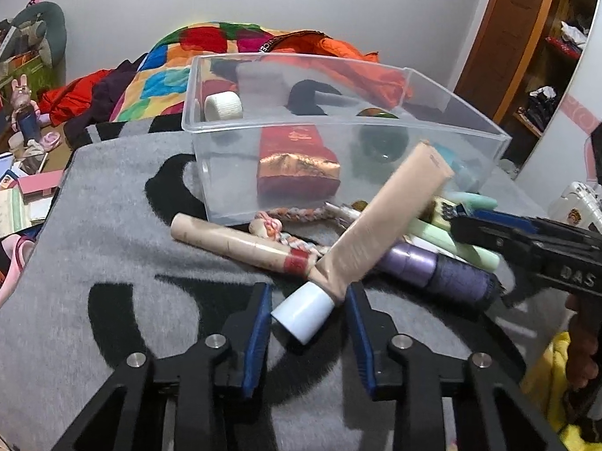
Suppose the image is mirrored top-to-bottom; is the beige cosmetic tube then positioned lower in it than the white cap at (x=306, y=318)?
Yes.

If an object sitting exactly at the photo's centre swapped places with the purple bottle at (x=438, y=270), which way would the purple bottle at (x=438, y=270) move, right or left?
Left.

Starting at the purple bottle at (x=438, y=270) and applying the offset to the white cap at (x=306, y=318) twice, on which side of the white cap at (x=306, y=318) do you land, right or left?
Left.

